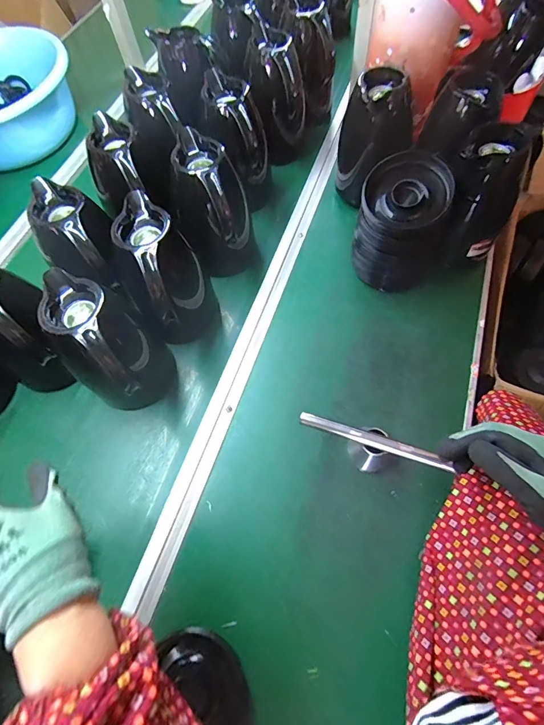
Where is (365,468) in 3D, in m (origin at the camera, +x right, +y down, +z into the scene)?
(0.129, 0.145, 0.522)

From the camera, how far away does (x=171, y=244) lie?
1.689 ft

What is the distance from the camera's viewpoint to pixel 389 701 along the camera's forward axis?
41.1cm

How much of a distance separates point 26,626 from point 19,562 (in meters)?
0.042

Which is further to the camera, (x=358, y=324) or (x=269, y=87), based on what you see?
(x=269, y=87)

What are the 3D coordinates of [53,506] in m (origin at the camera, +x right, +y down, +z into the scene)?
(-0.180, 0.119, 0.313)

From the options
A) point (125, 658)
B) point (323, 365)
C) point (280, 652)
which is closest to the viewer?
point (125, 658)

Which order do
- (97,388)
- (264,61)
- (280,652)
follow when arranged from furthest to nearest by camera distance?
(264,61) → (97,388) → (280,652)

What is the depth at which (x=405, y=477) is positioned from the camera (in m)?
0.518

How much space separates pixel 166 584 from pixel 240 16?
1.019m

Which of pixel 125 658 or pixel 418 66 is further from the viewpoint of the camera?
pixel 418 66

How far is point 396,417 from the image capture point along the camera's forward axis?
56.5 centimetres

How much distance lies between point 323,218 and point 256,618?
0.666 meters

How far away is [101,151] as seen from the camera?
0.578 m

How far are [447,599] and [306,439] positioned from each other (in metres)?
0.246

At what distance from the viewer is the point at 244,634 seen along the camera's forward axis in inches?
17.89

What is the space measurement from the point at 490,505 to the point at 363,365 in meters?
0.254

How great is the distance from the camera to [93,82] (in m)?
1.109

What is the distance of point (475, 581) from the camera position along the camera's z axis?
39.2 centimetres

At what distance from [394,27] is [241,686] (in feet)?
3.369

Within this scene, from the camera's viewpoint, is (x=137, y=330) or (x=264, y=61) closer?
(x=137, y=330)

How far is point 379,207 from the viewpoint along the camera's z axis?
0.570 meters

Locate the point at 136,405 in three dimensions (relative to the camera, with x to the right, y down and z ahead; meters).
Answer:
(-0.208, 0.066, 0.582)
